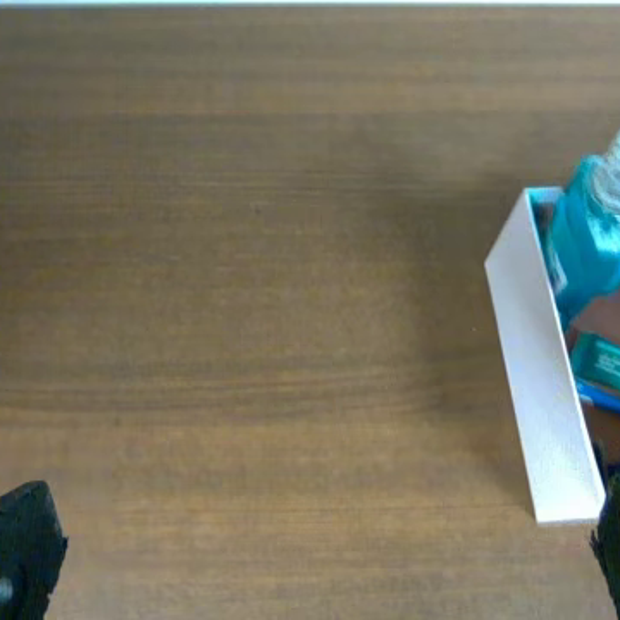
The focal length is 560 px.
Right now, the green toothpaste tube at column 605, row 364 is 348 mm from the gripper tips.
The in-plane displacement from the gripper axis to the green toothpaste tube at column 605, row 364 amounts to 189 mm right and 131 mm down.
